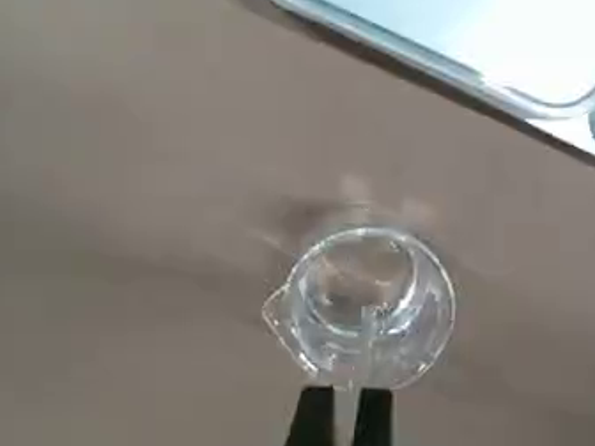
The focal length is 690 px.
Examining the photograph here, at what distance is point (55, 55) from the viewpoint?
0.960 feet

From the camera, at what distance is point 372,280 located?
292mm

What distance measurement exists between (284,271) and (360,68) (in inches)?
3.67

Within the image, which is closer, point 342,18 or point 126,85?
point 342,18

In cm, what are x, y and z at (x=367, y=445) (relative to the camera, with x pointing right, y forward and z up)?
(1.3, 12.3, -4.0)

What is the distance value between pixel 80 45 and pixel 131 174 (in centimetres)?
5.6

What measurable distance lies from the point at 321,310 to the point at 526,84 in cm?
12.5

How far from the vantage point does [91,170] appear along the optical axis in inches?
11.79

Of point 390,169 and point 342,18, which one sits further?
point 390,169

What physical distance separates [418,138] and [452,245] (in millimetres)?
49

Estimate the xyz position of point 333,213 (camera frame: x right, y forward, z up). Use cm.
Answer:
(1.6, 29.8, 0.4)

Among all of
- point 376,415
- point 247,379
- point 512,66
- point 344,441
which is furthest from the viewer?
point 247,379

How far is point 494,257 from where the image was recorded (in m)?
0.297

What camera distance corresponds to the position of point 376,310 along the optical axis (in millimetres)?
287

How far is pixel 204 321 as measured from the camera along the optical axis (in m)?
0.308

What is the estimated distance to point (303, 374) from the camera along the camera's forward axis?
1.018 ft

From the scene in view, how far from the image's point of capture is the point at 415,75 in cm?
28.7
